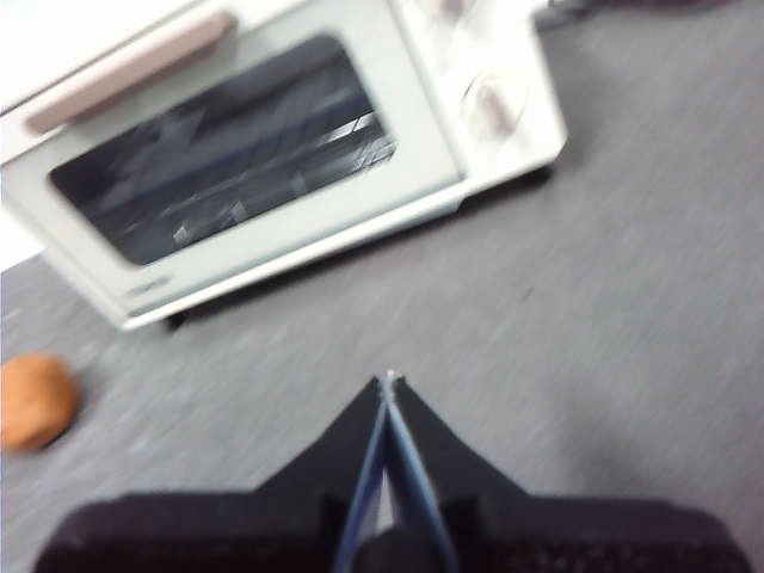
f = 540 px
In the wrist camera image, pointing straight at the potato seen at (36, 400) requires the gripper to move down.
The horizontal offset in the image from the tool tip to the potato seen at (36, 400) is 252 mm left.
With respect to the gripper tips, the lateral displacement of the oven seen at (276, 156) is 74 mm left.
From the hand camera's perspective, the oven seen at (276, 156) is offset from the gripper centerline by 23 mm up.
